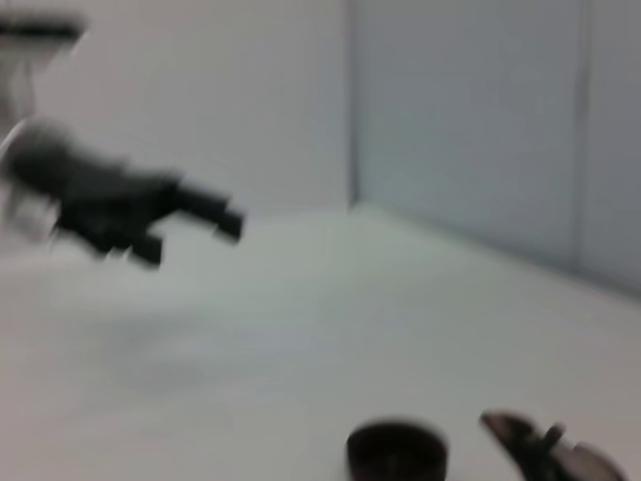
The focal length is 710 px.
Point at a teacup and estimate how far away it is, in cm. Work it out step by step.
Pixel: (397, 465)
Edge pixels: (348, 465), (447, 465)
Apparent size = 447 - 348 = 99 px
Actual size: about 4.8 cm
Depth = focal length * actual size / apparent size = 710 * 4.8 / 99 = 34.4 cm
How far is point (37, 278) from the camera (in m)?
0.698
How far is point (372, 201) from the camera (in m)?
0.976
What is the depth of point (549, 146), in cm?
69.3
